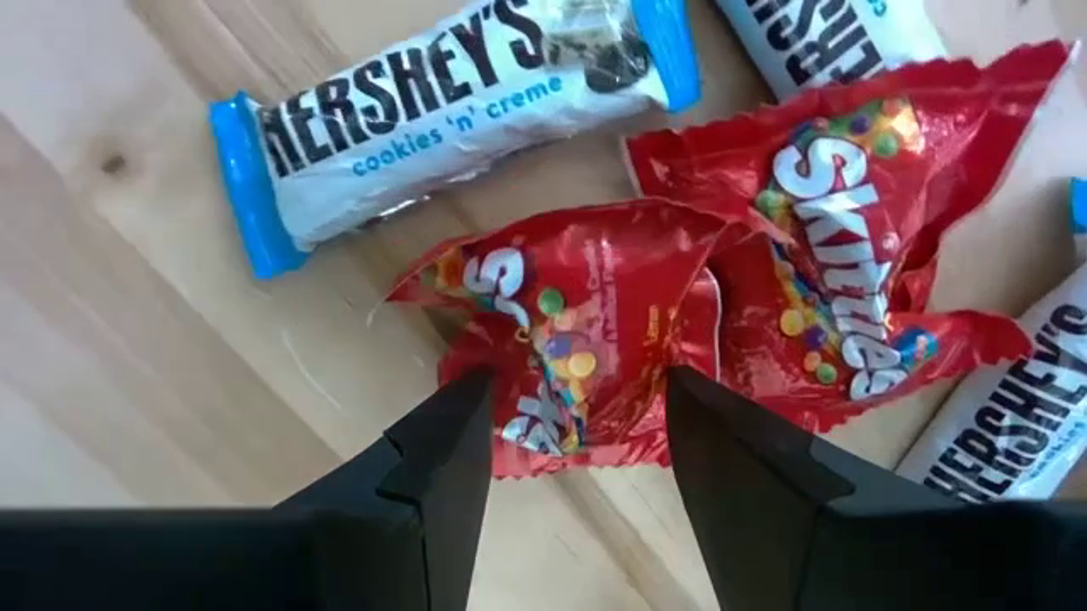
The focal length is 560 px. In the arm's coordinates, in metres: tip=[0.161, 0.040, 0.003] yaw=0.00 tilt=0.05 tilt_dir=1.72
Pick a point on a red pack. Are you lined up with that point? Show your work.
Red pack: pixel (867, 163)
Going straight down, the gripper lands at: (594, 395)
Offset right in the image ≈ 0.046 m
Offset up in the image ≈ 0.045 m
Image right, in the arm's axes = (cos(yaw), sin(yaw)) = (cos(0.00), sin(0.00)) = (1.000, 0.000)
Image up, in the arm's axes = (-sin(yaw), cos(yaw)) = (0.000, 1.000)
Move = offset right × image right + offset up × image up = 0.046 × (1.000, 0.000) + 0.045 × (0.000, 1.000) = (0.046, 0.045) m
Target = tip + move = (0.161, 0.040) + (0.046, 0.045) = (0.207, 0.085) m
Length of the move = √(0.046² + 0.045²) = 0.064 m
Lined up (within 0.02 m)? 0.064 ≥ 0.02, so no
